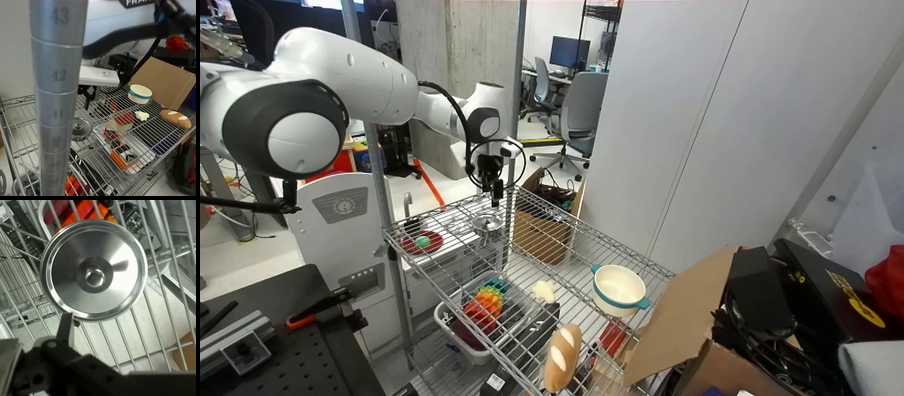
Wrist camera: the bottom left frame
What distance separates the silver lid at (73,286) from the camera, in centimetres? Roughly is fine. The silver lid at (73,286) sits about 23 centimetres away.
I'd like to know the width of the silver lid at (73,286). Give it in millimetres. 103 millimetres
